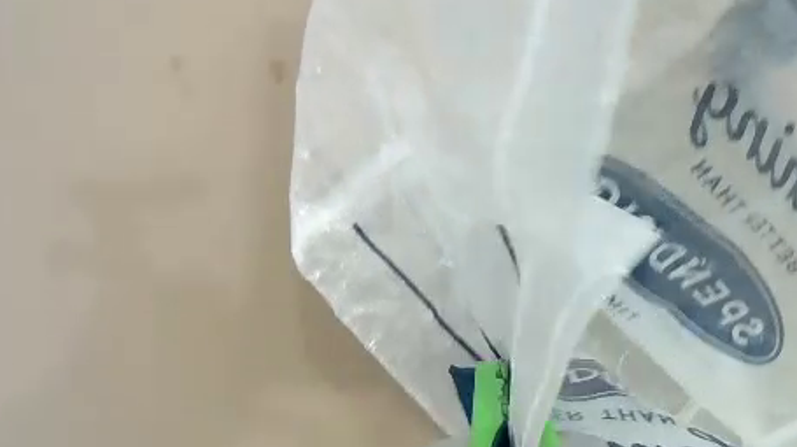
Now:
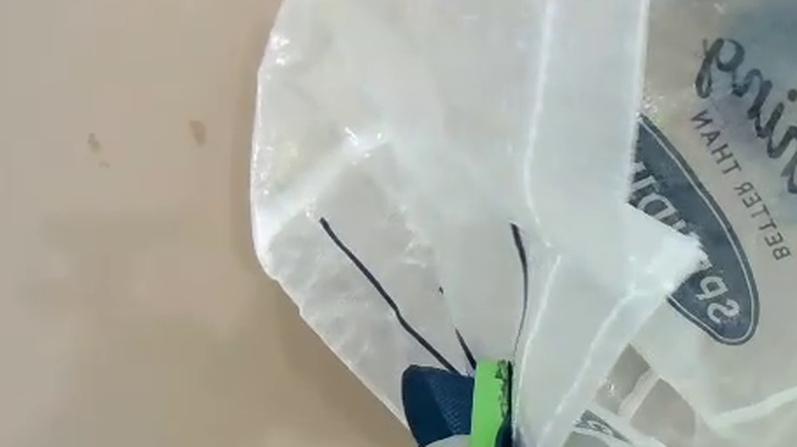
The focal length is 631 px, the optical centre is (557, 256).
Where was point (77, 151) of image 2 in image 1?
[159, 66]
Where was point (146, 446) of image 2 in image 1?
[170, 346]
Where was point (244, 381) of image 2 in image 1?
[275, 301]
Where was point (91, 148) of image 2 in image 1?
[172, 65]
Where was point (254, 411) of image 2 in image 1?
[279, 331]
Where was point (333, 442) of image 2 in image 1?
[346, 374]
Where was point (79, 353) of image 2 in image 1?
[124, 249]
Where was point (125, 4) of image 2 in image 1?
out of view
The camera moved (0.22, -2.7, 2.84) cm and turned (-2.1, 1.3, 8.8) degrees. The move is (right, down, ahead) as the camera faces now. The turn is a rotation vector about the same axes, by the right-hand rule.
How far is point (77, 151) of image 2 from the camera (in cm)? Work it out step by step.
Same point in image 1: (159, 66)
Lens distortion: too large to triangulate
Depth by eye ≈ 25.1 cm
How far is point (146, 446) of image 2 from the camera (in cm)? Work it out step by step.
Same point in image 1: (170, 346)
Lens distortion: too large to triangulate
Depth by eye ≈ 26.7 cm
